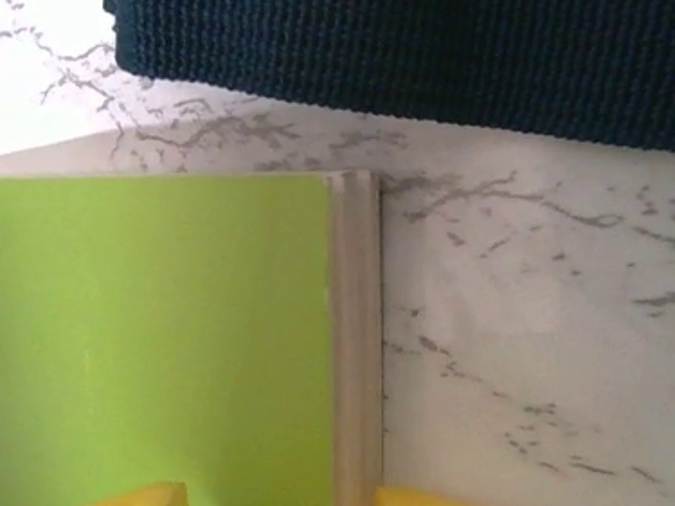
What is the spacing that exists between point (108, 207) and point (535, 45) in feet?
0.217

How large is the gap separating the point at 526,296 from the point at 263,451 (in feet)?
0.132

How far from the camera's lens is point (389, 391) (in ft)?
0.300

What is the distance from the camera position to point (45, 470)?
4.87 inches

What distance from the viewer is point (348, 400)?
8.7 cm

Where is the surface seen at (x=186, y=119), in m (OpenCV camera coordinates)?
(-0.024, -0.021, 0.107)

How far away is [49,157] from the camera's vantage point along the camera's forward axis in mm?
129

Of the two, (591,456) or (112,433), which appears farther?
(112,433)

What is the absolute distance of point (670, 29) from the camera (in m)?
0.066

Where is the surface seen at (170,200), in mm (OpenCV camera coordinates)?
(-24, -7, 99)

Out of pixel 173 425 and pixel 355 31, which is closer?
pixel 355 31

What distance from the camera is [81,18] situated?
0.389 feet

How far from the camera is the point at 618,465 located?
7.6 centimetres

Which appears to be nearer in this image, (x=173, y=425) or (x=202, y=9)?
(x=202, y=9)

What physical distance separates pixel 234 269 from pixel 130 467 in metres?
0.041

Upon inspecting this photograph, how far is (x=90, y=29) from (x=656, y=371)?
0.100 meters

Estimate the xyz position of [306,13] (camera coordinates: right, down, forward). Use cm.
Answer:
(-0.3, -2.5, 7.3)

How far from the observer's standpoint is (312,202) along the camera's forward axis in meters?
0.085

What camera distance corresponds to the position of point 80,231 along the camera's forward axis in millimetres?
111
